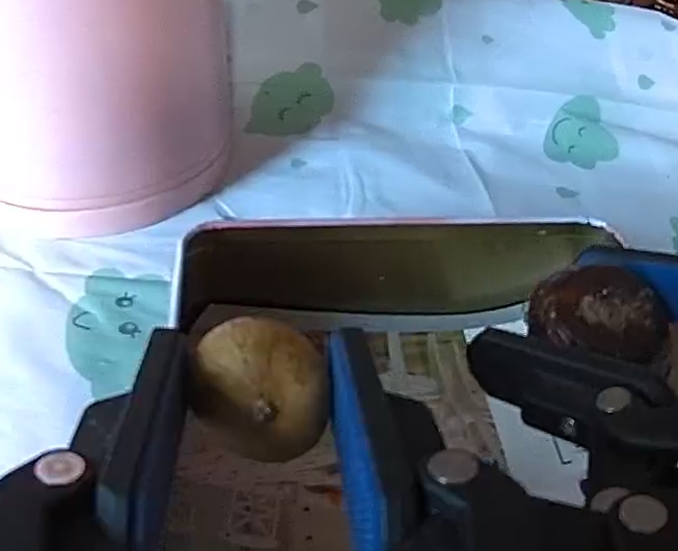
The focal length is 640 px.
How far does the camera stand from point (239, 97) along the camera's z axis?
13.93 inches

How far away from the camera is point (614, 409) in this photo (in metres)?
0.11

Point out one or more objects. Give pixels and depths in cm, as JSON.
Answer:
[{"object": "small yellow-brown fruit", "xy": [260, 391], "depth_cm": 10.9}, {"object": "tabletop", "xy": [483, 120], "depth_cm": 36.1}, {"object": "metal tray", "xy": [378, 273], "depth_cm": 22.3}, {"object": "dark round fruit", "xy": [595, 312], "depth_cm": 14.3}]

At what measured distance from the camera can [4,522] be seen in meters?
0.06

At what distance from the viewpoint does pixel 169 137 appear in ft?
0.84

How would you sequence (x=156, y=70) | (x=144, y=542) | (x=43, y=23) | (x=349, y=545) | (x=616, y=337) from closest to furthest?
(x=144, y=542) → (x=616, y=337) → (x=349, y=545) → (x=43, y=23) → (x=156, y=70)

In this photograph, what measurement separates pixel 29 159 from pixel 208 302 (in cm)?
10.0

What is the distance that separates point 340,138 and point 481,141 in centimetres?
8.3

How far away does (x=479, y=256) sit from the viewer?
22.0cm

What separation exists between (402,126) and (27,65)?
21.1 cm

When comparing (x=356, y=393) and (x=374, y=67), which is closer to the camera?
(x=356, y=393)

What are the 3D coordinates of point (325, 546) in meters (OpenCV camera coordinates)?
(-0.002, 0.073, 0.161)

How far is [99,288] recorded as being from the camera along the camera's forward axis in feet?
0.76

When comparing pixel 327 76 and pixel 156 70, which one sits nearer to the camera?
pixel 156 70

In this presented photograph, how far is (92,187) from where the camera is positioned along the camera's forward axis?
24.7 centimetres

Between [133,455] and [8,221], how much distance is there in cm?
21.3

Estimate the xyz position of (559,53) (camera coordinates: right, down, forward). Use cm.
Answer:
(14.8, -13.9, 38.0)

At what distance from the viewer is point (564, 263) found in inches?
8.77
